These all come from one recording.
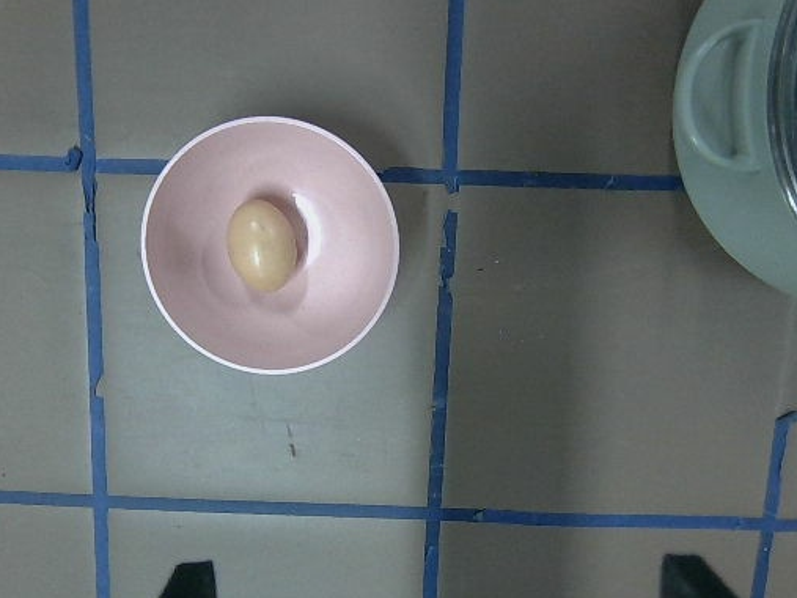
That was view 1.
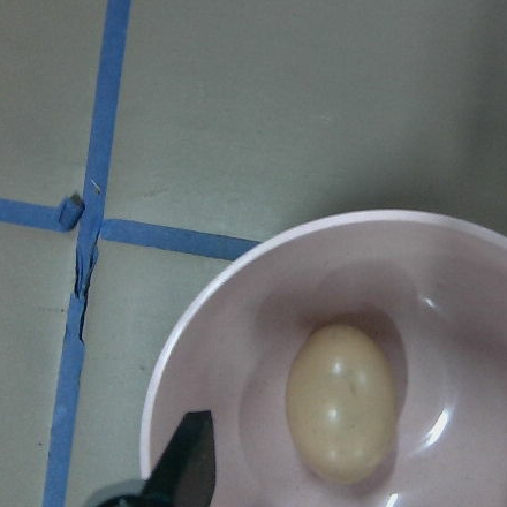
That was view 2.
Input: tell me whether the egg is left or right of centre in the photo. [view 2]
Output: right
